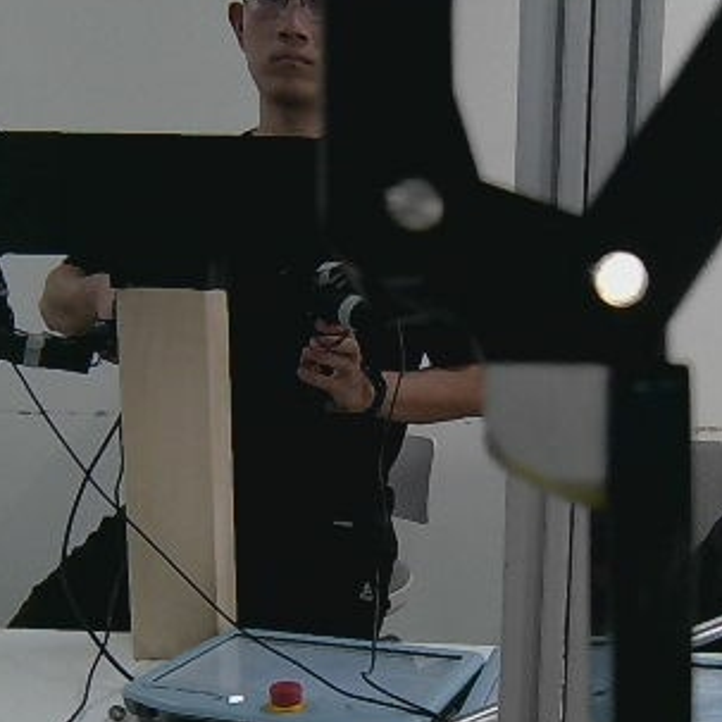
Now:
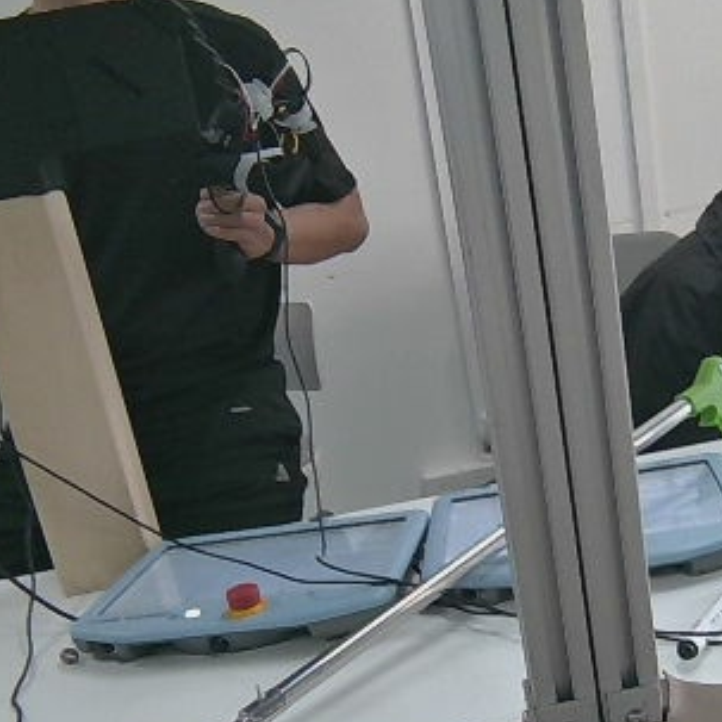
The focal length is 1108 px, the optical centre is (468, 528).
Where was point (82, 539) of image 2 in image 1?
[161, 609]
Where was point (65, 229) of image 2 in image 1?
[218, 325]
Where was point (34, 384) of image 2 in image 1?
[156, 457]
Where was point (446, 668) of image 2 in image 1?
out of view
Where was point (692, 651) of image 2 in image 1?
out of view
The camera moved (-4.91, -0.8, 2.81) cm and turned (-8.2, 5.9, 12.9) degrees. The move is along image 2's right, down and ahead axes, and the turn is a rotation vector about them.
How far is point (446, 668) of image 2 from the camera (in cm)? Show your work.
Same point in image 1: out of view, so can't triangulate
Depth ≈ 85.7 cm
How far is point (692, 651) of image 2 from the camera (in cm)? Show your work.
Same point in image 1: out of view, so can't triangulate
Depth ≈ 79.6 cm
